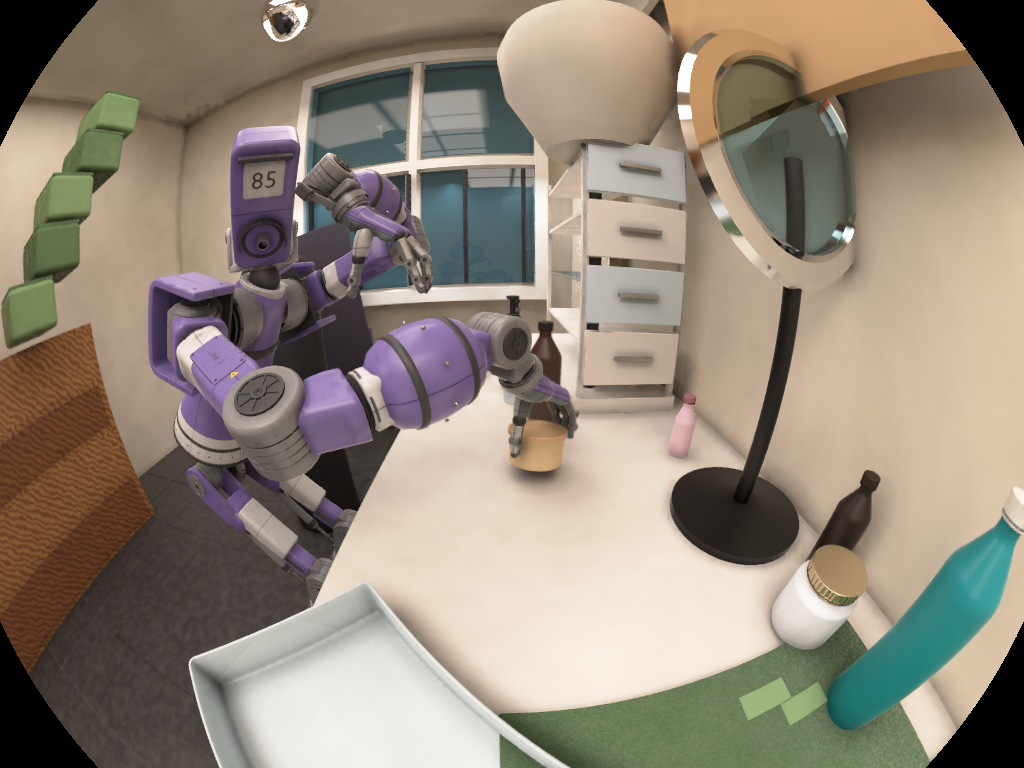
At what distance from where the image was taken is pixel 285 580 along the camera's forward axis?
1.068 meters

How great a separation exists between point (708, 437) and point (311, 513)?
5.288 ft

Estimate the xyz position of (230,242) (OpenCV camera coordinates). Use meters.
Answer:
(-0.538, -0.271, 0.453)

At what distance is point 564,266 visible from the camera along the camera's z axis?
206.9 centimetres

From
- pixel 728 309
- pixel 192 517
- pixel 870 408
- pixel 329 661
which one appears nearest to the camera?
pixel 329 661

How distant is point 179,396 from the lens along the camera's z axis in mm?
1982

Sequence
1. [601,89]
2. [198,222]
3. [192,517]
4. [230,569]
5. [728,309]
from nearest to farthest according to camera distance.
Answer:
[601,89] < [728,309] < [230,569] < [192,517] < [198,222]

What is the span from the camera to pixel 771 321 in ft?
1.671

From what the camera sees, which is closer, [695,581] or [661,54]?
[695,581]

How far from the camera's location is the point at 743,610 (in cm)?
28.3

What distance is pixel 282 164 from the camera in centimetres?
37.4

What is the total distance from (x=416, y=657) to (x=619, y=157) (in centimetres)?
92.0

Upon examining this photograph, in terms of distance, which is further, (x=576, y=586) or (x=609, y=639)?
(x=576, y=586)

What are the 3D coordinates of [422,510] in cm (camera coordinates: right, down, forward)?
(-14.2, 20.0, 50.0)

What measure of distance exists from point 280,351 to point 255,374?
1.019 m

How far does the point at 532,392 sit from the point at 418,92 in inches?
86.35

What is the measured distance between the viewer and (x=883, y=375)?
0.855 ft

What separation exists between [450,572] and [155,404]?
313.6 centimetres

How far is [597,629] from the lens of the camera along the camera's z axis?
30.1 cm

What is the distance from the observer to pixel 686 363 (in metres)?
0.863

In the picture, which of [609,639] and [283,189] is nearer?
[609,639]

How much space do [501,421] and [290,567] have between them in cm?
71.4

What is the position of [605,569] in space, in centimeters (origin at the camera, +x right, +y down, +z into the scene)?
(12.1, 24.1, 38.5)
